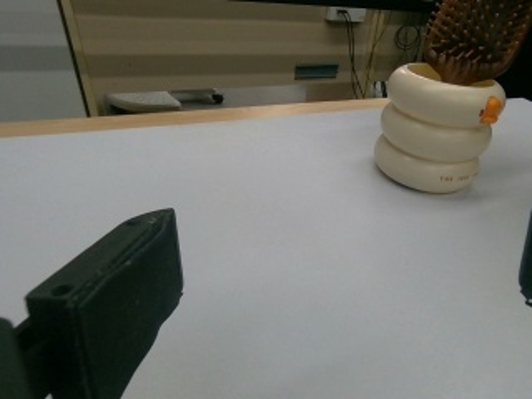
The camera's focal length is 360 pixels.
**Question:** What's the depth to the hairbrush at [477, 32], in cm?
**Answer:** From the viewpoint of this photo, the hairbrush at [477, 32] is 30.2 centimeters away.

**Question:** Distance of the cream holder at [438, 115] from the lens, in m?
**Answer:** Relative to the camera, the cream holder at [438, 115] sits at a depth of 0.291 meters.

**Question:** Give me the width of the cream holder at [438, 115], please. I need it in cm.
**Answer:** The real-world width of the cream holder at [438, 115] is close to 9.3 centimeters.

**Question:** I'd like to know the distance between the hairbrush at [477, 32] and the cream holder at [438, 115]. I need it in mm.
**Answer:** The segment joining the hairbrush at [477, 32] and the cream holder at [438, 115] has a length of 83 millimeters.

